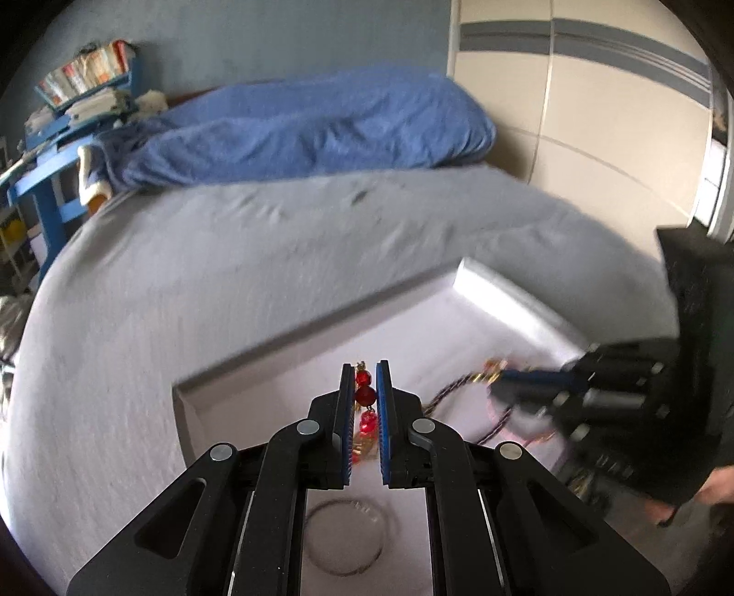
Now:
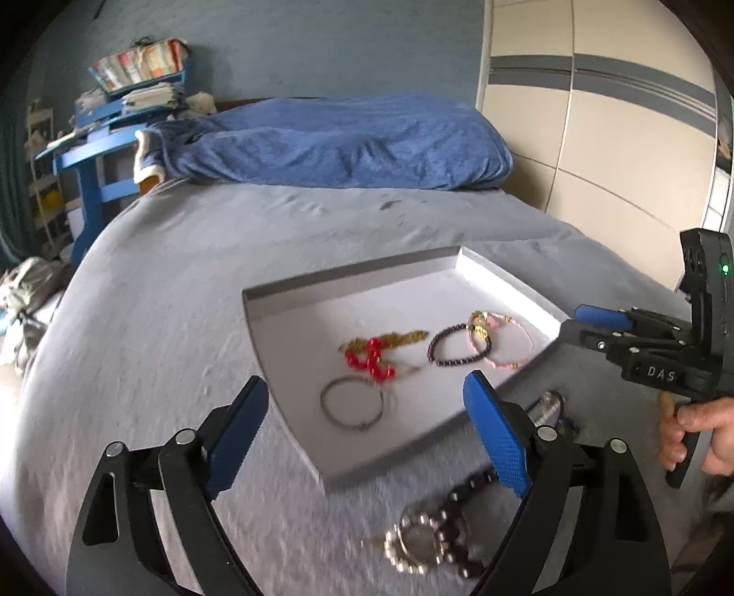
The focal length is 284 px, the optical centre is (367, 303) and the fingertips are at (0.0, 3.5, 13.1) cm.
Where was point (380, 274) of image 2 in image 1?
[359, 319]
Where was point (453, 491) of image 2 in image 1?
out of view
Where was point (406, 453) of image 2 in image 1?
out of view
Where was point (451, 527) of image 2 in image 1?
out of view
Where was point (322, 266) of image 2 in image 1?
[280, 314]
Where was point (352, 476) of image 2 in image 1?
out of view
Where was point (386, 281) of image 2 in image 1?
[367, 325]
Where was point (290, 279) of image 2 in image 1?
[237, 356]
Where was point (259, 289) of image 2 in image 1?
[196, 378]
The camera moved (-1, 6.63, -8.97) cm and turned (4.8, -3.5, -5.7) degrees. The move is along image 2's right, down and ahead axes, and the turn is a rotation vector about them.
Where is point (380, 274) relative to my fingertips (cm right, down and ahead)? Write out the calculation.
In image 1: (359, 319)
Lens distortion: small
Without the rotation = (359, 319) rotated by (-4.8, 3.5, 5.7) degrees = (374, 343)
Disparity in y = 343 - 274 = 69 px
Pixels from centre = 343 - 303 = 40 px
Depth = (focal length * move down - pixels from centre * move ahead) / disparity = (284 * 6.63 - 40 * (-8.97)) / 69 = (1882.92 - (-358.8)) / 69 = 2241.72 / 69 = 32.5 cm
Right of the camera = (x - centre x) * depth / focal length = (380 - 367) * 32.5 / 284 = 1.5 cm
Down from the camera = (y - centre y) * depth / focal length = (274 - 303) * 32.5 / 284 = -3.3 cm
Offset = (right, down, depth) - fingertips = (1.5, -3.3, 32.5) - (0.0, 3.5, 13.1) = (1.5, -6.8, 19.4) cm
Would the fingertips close on that exact spot? no
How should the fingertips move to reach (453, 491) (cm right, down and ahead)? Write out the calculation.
In image 1: out of view, so can't triangulate
Depth ≈ 14.0 cm
Right of the camera ≈ 5.3 cm
Down from the camera ≈ 11.6 cm
Offset = (right, down, depth) - fingertips = (5.3, 11.6, 14.0) - (0.0, 3.5, 13.1) = (5.3, 8.1, 0.9) cm
Would the fingertips close on that exact spot? no
